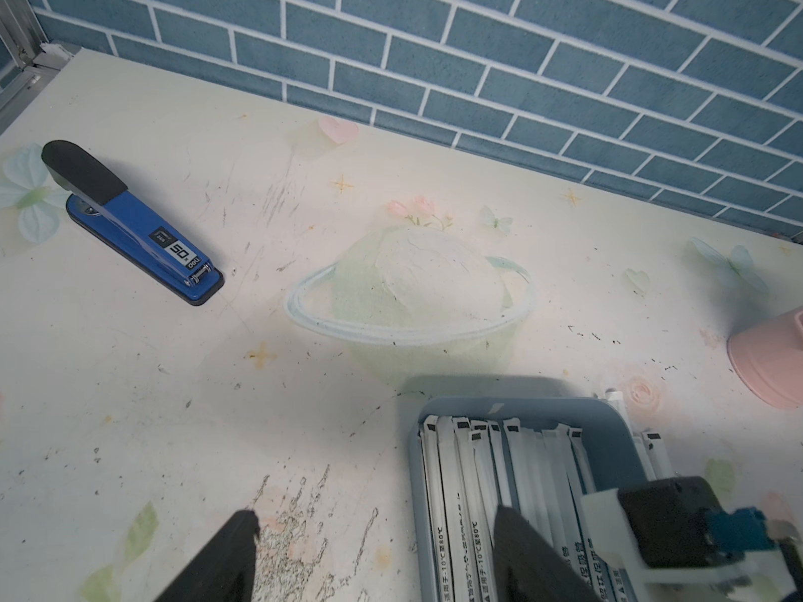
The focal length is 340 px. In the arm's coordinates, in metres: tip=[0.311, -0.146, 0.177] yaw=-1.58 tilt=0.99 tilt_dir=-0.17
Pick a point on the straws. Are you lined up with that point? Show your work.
Straws: pixel (454, 495)
Going straight down, the gripper lands at: (316, 518)
Error right in the picture ~ 0.101 m
Error up in the picture ~ 0.014 m
Picture right, in the arm's axes = (cos(yaw), sin(yaw)) = (cos(-1.58), sin(-1.58)) = (-0.009, -1.000)
Picture up, in the arm's axes = (-sin(yaw), cos(yaw)) = (1.000, -0.009)
Move = error right * picture right + error up * picture up = 0.101 * (-0.009, -1.000) + 0.014 * (1.000, -0.009) = (0.013, -0.101) m
Goal = tip + move = (0.311, -0.146) + (0.013, -0.101) = (0.324, -0.247) m
Distance to move = sqrt(0.013**2 + (-0.101)**2) = 0.102 m
Lined up (within 0.02 m)? 0.102 >= 0.02, so no
